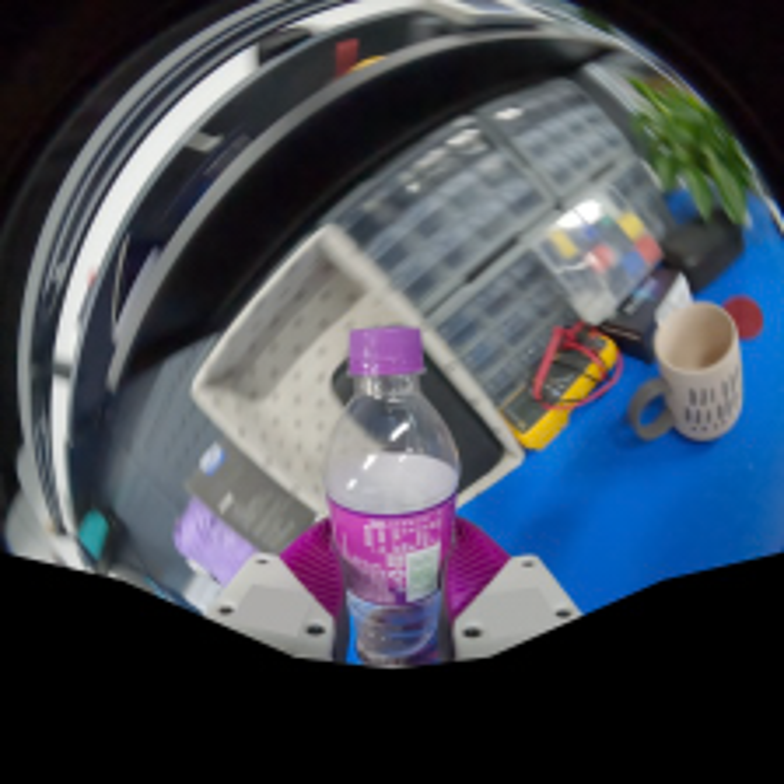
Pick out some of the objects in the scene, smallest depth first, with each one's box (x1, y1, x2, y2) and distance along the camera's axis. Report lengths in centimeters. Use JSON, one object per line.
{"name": "yellow multimeter", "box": [500, 332, 620, 452], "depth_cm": 32.2}
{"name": "clear plastic box", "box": [329, 116, 553, 315], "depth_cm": 32.7}
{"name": "clear plastic box", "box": [430, 245, 578, 406], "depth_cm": 38.9}
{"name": "white storage basket", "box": [192, 224, 522, 514], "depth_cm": 38.9}
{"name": "purple plastic package", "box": [175, 497, 259, 584], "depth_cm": 42.5}

